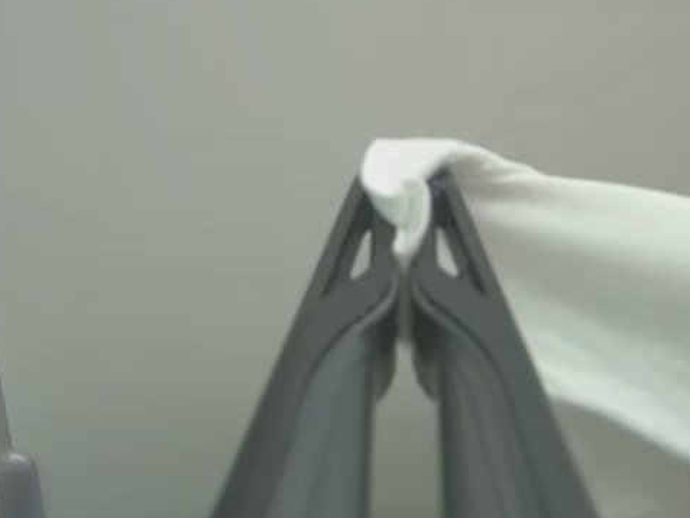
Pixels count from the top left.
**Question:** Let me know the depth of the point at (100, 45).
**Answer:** Approximately 587 mm

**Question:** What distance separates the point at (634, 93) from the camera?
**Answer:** Approximately 602 mm

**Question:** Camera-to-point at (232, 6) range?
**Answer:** Approximately 569 mm

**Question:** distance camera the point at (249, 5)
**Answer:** Approximately 569 mm

